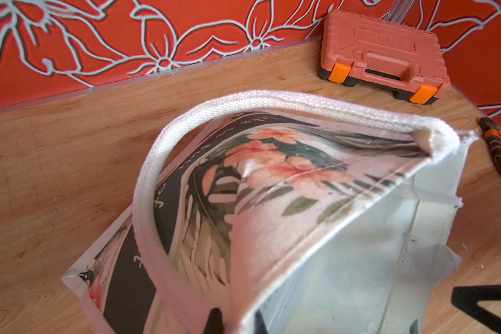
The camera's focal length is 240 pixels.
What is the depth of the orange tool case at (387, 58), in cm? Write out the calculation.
Real size ~ 26.9 cm
Edges: (322, 42), (447, 73)
Size in the image = sqrt((447 - 322)**2 + (73 - 42)**2) = 129 px
Depth = focal length * real size / size in the image = 240 * 26.9 / 129 = 50.0 cm
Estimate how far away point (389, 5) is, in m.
0.699
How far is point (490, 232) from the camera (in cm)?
41.0
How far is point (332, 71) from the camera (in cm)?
52.3
